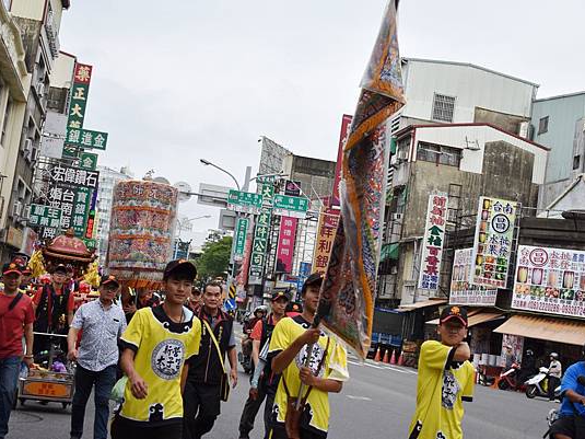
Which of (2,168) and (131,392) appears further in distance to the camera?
(2,168)

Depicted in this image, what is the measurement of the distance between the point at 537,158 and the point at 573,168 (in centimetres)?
436

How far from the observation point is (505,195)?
53.3m

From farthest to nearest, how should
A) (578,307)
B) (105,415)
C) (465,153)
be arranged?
(465,153)
(578,307)
(105,415)

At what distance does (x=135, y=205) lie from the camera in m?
13.5

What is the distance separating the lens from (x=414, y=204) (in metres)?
52.5

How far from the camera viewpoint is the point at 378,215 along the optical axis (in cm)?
567

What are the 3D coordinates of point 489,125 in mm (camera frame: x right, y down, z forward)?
(10640, -5084, 52700)

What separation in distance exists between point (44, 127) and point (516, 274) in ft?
76.1

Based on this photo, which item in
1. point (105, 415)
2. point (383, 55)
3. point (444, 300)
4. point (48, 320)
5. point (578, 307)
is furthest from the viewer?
point (444, 300)

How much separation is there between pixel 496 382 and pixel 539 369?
1823mm

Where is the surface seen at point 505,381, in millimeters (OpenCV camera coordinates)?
(7253, 5505, 33152)

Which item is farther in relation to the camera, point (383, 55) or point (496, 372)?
point (496, 372)

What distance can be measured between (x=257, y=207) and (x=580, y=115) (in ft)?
62.5

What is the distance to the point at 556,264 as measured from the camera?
3496 centimetres

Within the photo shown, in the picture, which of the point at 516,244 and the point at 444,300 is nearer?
the point at 516,244

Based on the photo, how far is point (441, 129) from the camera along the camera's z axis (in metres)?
52.7

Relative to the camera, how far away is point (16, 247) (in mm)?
41574

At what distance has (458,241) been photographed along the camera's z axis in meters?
43.4

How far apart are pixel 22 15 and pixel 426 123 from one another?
83.1ft

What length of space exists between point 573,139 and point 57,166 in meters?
26.6

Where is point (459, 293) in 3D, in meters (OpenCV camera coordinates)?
(6.92, 3.08, 40.34)

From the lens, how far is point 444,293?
45.2 meters
